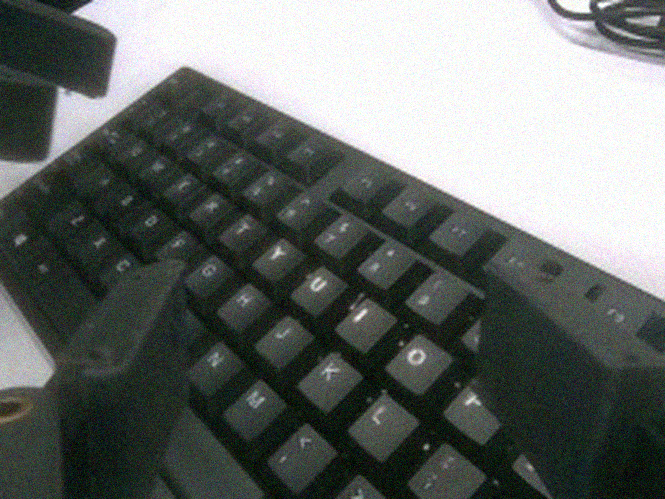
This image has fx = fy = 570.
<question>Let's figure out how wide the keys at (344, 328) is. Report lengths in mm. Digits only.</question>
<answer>13</answer>
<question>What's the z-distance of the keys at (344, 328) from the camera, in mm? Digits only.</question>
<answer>159</answer>
